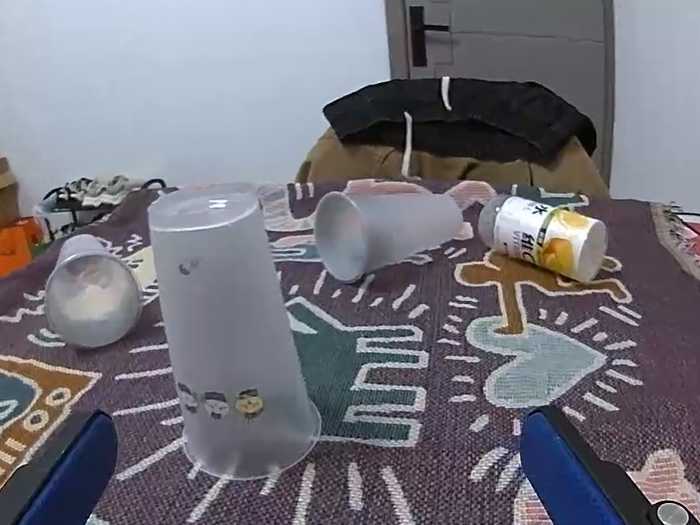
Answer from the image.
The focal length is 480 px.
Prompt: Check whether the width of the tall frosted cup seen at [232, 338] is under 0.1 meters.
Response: yep

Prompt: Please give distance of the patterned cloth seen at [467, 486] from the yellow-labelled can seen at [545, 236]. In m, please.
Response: 0.277

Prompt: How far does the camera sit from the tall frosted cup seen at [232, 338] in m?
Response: 0.230

